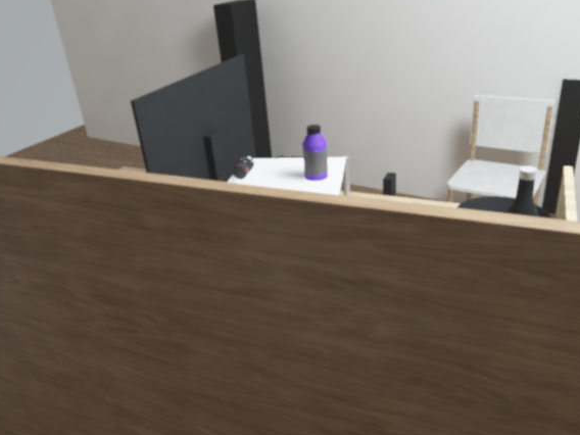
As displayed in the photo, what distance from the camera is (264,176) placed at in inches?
46.14

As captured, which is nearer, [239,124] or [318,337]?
[318,337]

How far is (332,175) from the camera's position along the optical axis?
1145mm

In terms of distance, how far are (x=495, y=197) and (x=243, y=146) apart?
0.774m

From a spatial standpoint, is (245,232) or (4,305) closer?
(245,232)

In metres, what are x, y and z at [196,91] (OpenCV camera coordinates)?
(-0.245, -0.331, 1.337)

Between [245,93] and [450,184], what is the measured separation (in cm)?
155.1

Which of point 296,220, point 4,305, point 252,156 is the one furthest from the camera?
point 252,156

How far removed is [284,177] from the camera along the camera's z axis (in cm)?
115.7

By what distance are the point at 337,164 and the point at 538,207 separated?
593 millimetres

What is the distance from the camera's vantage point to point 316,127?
1.087 metres

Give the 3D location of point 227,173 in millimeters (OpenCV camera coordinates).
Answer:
(-189, -134, 1534)

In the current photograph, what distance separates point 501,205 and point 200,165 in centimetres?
85.4

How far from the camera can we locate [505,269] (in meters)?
0.425

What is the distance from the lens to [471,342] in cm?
47.2

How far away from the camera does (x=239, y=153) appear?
5.229 ft

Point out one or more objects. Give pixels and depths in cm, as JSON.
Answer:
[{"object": "battery", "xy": [243, 167], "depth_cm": 114.9}, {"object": "bottle", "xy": [315, 154], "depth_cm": 109.2}, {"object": "monitor", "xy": [197, 124], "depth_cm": 135.7}]

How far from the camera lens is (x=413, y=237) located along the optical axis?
448mm
